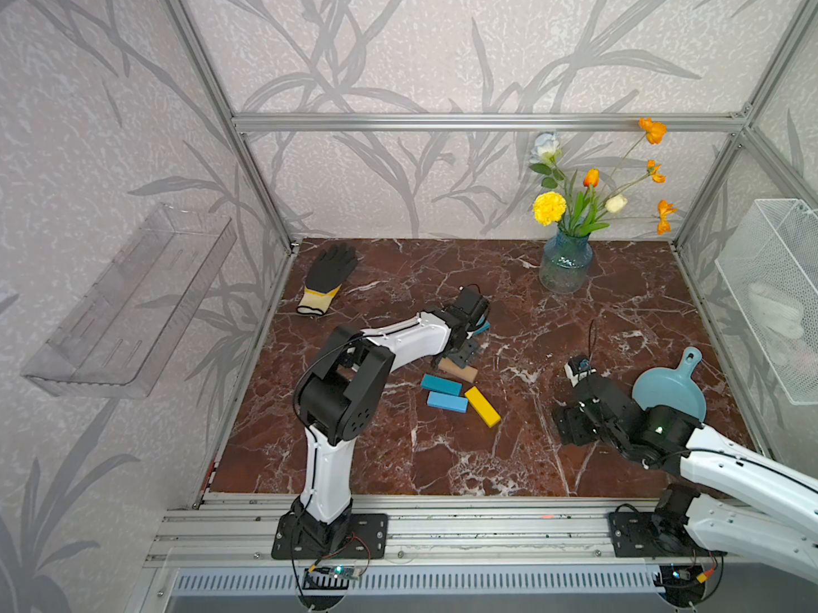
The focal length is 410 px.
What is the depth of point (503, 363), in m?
0.98
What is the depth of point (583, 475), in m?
0.82
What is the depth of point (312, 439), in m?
0.56
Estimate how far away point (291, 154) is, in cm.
104.4
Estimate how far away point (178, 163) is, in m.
0.82
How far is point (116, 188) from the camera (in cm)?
67.8
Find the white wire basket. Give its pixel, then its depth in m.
(803, 307), 0.781 m
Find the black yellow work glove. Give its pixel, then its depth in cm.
(331, 268), 115.8 cm
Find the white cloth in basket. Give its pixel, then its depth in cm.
(776, 313), 77.2 cm
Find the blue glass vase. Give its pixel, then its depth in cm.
(564, 264), 102.7 cm
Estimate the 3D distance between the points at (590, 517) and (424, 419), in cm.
37.3
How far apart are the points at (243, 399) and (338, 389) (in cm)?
54.4
